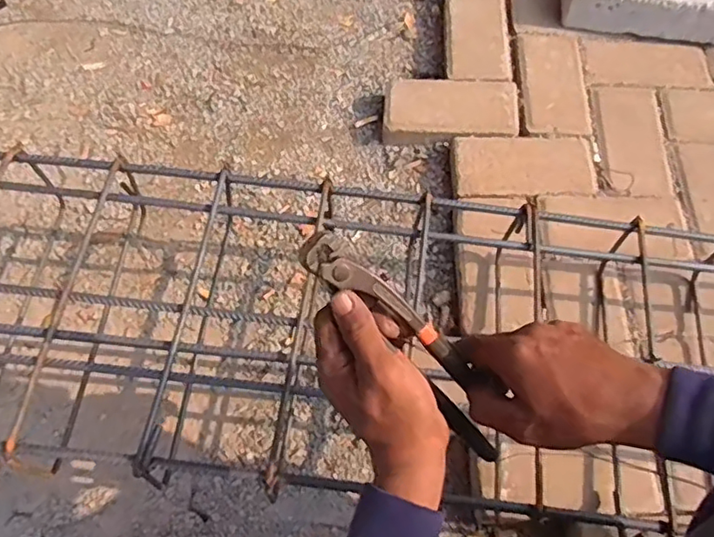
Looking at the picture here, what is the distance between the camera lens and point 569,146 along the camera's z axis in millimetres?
896

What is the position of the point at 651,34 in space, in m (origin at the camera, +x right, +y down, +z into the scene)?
(0.488, -0.387, 0.976)

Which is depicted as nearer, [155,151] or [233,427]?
[233,427]

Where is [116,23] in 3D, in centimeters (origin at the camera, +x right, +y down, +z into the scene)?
(-44.1, -44.7, 108.0)

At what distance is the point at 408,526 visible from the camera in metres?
0.36

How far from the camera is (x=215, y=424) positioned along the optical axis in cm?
75.9

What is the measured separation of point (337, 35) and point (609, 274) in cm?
62.8

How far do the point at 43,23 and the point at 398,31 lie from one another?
64.9cm

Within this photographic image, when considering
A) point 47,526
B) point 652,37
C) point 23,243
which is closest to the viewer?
point 47,526

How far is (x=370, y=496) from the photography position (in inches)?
14.54

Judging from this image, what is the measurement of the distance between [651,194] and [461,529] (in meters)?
0.55

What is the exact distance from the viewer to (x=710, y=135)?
0.92 metres

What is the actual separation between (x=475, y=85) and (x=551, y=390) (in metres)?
0.68

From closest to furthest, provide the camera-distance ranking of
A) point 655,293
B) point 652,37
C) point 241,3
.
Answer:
1. point 655,293
2. point 652,37
3. point 241,3

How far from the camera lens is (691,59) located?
976 millimetres

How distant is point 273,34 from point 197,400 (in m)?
0.67

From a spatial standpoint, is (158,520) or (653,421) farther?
(158,520)

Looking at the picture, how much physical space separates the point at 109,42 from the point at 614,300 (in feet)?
3.10

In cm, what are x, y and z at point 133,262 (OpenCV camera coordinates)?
(-32.7, -0.8, 86.5)

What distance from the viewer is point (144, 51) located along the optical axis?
1.05 metres

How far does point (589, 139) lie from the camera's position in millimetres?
903

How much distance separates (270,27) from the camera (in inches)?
42.27

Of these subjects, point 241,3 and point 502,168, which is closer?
point 502,168
